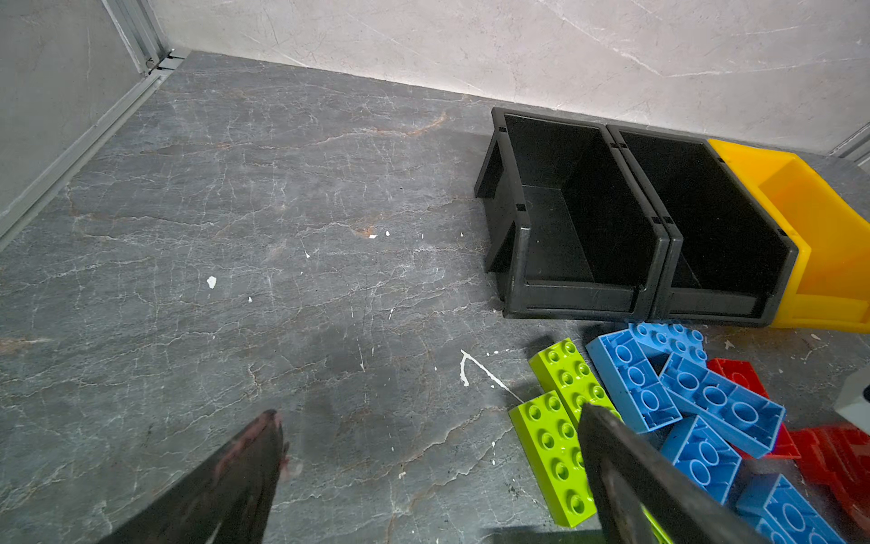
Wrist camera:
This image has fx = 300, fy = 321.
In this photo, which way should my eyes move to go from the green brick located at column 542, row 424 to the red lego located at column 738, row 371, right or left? right
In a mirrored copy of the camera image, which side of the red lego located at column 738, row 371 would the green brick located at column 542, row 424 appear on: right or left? right
